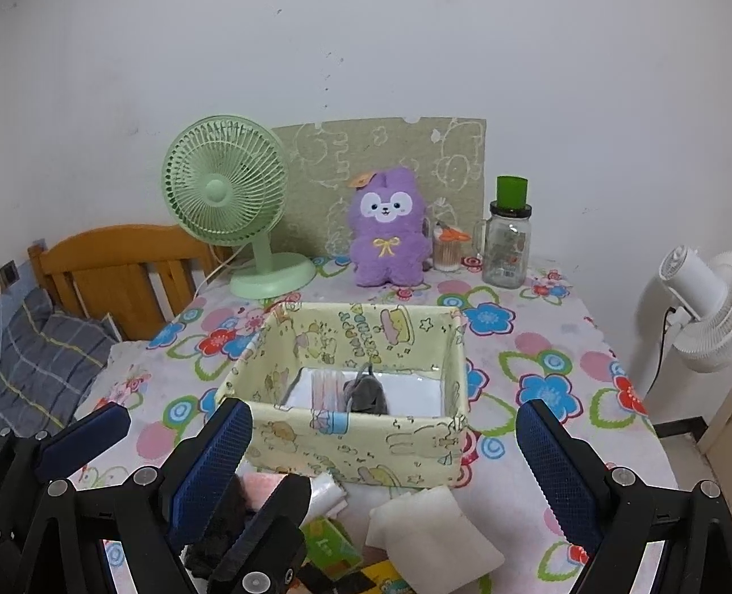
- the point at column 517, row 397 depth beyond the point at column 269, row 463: 70 mm
